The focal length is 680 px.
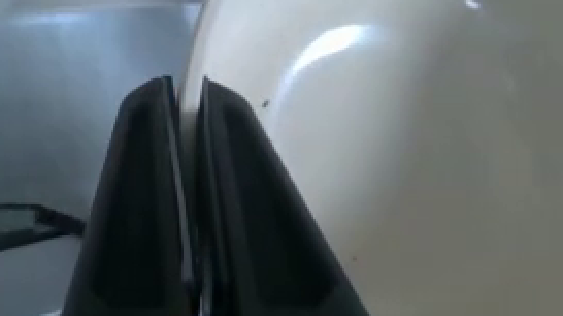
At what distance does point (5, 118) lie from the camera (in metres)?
0.984

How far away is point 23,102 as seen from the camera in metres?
1.004

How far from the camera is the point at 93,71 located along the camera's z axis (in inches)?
42.55

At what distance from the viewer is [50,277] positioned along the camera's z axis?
2.514ft
